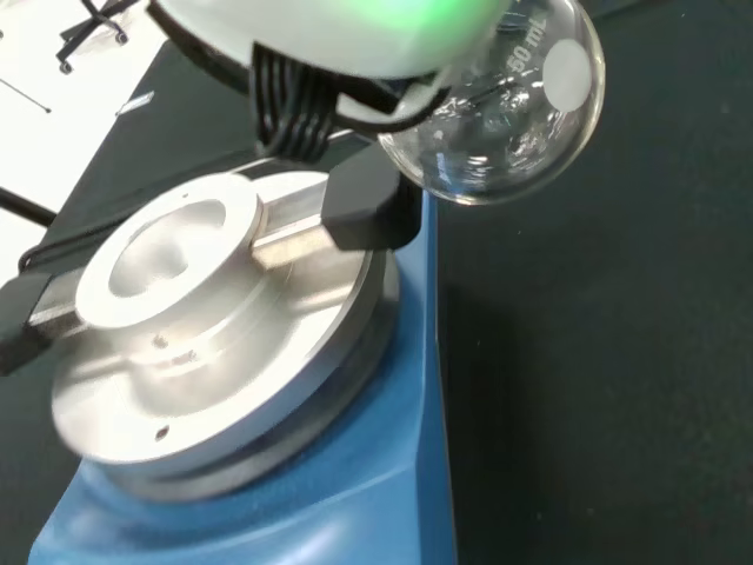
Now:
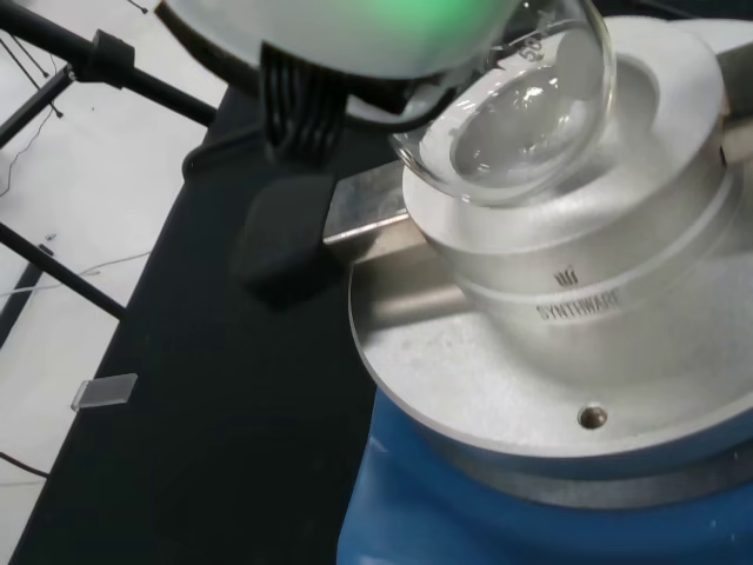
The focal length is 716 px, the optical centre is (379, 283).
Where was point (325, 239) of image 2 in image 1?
[30, 321]
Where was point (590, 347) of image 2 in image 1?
[179, 389]
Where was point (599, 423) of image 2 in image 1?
[163, 436]
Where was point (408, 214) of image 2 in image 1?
[77, 305]
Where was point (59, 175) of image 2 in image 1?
out of view
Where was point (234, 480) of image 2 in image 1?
[13, 528]
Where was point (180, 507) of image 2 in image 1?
out of view
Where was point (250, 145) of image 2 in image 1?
[80, 245]
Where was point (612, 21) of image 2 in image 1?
[224, 177]
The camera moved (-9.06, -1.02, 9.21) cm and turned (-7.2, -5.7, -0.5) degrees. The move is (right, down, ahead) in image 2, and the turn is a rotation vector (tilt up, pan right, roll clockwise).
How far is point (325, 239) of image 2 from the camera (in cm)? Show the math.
In image 1: (30, 321)
Lens distortion: small
Corrected for the turn = (30, 321) rotated by (7.2, 5.7, 0.5) degrees = (114, 228)
Parallax in x = 114 - 325 = -211 px
Pixels from centre = 114 - 379 = -265 px
Depth = (focal length * move right - pixels from centre * move ahead) / parallax = (716 * (-9.06) - (-265) * 9.21) / (-211) = (-6486.96 - (-2440.65)) / (-211) = -4046.31 / (-211) = 19.2 cm
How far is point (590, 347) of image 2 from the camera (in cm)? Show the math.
In image 1: (179, 389)
Lens distortion: small
Corrected for the turn = (179, 389) rotated by (7.2, 5.7, 0.5) degrees = (255, 295)
Parallax in x = 255 - 590 = -335 px
Pixels from centre = 255 - 379 = -124 px
Depth = (focal length * move right - pixels from centre * move ahead) / parallax = (716 * (-9.06) - (-124) * 9.21) / (-335) = (-6486.96 - (-1142.04)) / (-335) = -5344.92 / (-335) = 16.0 cm
